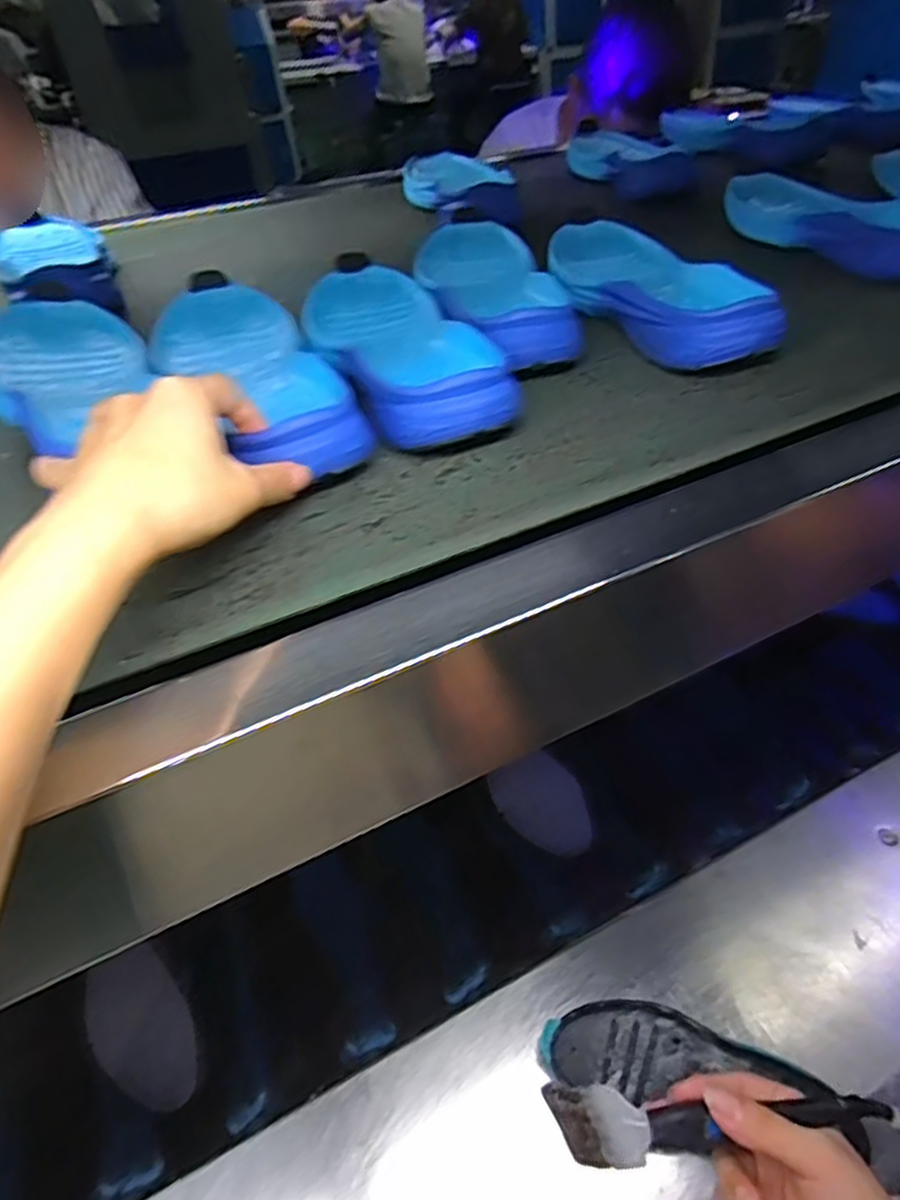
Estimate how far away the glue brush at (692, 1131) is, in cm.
35.7
